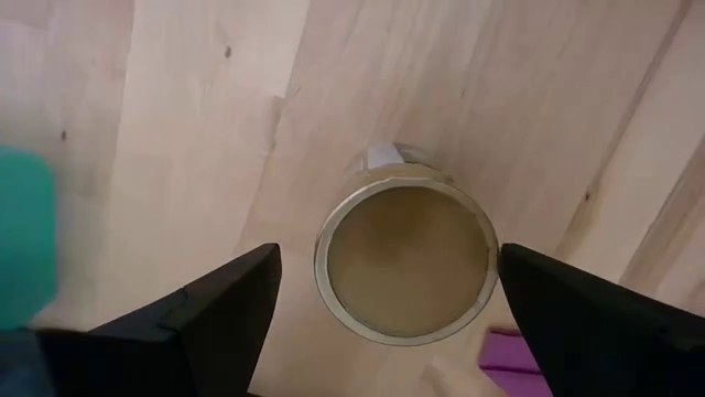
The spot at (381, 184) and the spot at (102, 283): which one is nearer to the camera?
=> The spot at (381, 184).
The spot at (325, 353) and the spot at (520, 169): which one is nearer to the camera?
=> The spot at (520, 169).
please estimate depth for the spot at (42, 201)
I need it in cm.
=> 21.9 cm.
